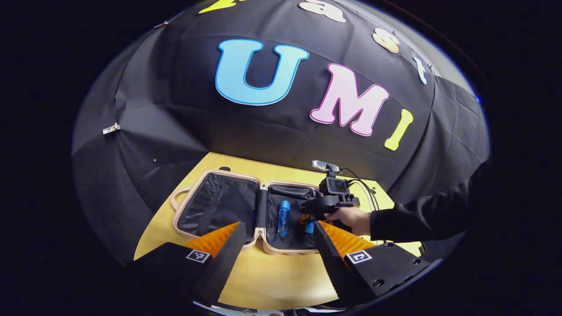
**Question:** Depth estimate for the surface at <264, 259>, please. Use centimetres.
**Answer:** The surface at <264, 259> sits 28.3 centimetres from the camera.

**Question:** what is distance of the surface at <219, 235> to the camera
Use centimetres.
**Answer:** Measured from the camera, the surface at <219, 235> is 11.0 centimetres away.

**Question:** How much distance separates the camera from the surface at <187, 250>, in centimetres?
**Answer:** From where the picture was taken, the surface at <187, 250> is about 6.8 centimetres away.

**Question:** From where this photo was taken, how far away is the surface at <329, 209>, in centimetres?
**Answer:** Along the camera's viewing axis, the surface at <329, 209> is 29.2 centimetres out.

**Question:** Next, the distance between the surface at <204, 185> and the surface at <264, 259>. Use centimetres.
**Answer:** The direct distance between the surface at <204, 185> and the surface at <264, 259> works out to 32.7 centimetres.

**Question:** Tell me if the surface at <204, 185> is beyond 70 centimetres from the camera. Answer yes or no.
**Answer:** no

